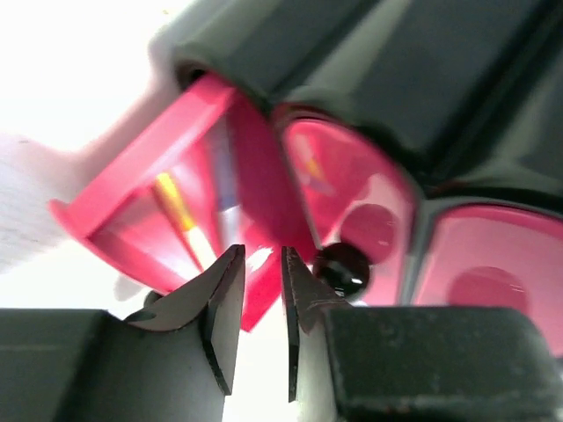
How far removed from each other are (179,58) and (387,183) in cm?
9.5

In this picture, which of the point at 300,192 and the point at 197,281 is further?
the point at 300,192

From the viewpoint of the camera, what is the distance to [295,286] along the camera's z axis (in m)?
0.10

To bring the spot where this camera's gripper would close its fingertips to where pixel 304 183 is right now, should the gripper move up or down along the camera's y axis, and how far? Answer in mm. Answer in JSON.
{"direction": "up", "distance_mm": 29}

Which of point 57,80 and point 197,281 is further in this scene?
point 57,80

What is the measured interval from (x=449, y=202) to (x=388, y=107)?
1.22 inches

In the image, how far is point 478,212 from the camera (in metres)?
0.09

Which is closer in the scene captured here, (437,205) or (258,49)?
(437,205)

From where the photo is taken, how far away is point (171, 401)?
2.29 inches

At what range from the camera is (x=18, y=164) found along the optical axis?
126 millimetres

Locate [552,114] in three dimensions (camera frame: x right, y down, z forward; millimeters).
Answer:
(70, -25, 86)

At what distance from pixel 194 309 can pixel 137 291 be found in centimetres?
14.3

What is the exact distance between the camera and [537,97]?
9.1 centimetres

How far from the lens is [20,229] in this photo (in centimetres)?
13.7

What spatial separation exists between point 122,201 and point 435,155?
100 millimetres

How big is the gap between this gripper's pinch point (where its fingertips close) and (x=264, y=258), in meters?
0.12

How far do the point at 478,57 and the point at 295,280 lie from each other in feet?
0.28

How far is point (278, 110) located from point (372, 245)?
0.239 feet

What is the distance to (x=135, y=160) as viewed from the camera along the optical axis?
0.405 ft

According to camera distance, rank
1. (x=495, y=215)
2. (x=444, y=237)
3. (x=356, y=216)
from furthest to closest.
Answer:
(x=356, y=216), (x=444, y=237), (x=495, y=215)

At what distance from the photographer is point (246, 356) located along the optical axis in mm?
387

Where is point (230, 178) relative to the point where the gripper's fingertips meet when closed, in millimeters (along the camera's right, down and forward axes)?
(-19, -37, 41)

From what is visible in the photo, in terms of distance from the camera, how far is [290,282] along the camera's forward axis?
0.10m

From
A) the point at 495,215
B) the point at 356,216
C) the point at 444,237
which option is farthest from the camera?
the point at 356,216

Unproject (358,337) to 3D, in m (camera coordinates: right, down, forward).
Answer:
(0.008, 0.012, 0.032)

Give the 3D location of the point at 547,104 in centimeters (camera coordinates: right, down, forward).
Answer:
(7.0, -2.8, 8.8)

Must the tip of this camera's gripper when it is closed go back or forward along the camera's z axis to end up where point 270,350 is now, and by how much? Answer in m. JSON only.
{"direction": "forward", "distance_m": 0.288}
